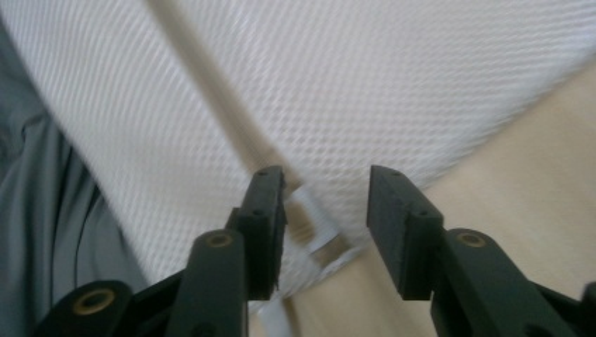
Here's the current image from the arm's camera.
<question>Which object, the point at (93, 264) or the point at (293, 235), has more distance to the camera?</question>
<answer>When the point at (93, 264) and the point at (293, 235) are compared by camera distance, the farther is the point at (93, 264).</answer>
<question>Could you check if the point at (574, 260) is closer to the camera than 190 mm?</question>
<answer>yes</answer>
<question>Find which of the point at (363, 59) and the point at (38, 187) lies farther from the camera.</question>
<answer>Depth comparison of the point at (363, 59) and the point at (38, 187): the farther is the point at (38, 187).</answer>
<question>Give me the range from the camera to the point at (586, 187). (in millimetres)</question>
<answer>The distance between the camera and the point at (586, 187) comes out to 126 mm.</answer>
